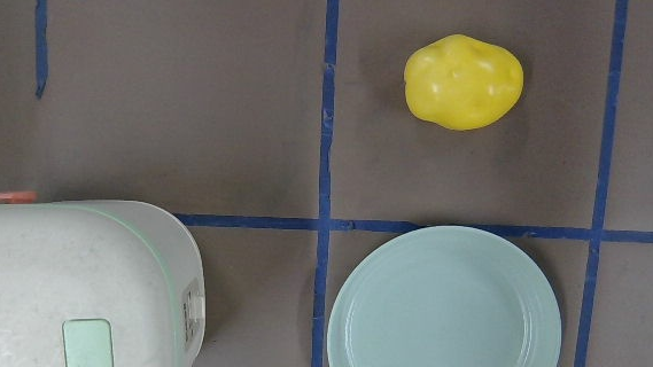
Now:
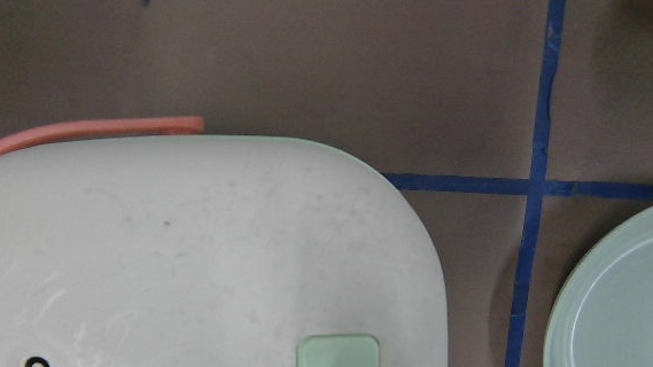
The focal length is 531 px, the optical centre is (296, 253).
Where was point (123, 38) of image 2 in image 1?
[24, 122]
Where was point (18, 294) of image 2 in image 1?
out of view
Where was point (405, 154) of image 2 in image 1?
[228, 201]
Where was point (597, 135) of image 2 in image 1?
[364, 187]
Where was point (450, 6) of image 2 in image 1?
[252, 98]
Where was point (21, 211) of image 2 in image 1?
out of view
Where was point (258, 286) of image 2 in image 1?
[38, 291]
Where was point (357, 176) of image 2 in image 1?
[98, 229]
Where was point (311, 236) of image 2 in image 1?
[67, 264]
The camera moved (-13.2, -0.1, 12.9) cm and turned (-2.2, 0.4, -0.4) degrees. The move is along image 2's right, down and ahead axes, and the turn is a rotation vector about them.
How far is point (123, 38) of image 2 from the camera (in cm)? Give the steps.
In image 1: (24, 122)
Lens distortion: small
Without the rotation = (24, 122) rotated by (2.2, -0.4, 0.4) degrees = (17, 98)
Shift in x = 17 - 123 = -106 px
Pixels from centre = 17 - 296 = -279 px
Depth = (focal length · move right - pixels from centre · move ahead) / shift = (531 · (-13.2) - (-279) · 12.9) / (-106) = (-7009.2 - (-3599.1)) / (-106) = -3410.1 / (-106) = 32.2 cm
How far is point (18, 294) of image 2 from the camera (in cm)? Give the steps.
In image 1: out of view, so can't triangulate
Depth by eye ≈ 16.2 cm
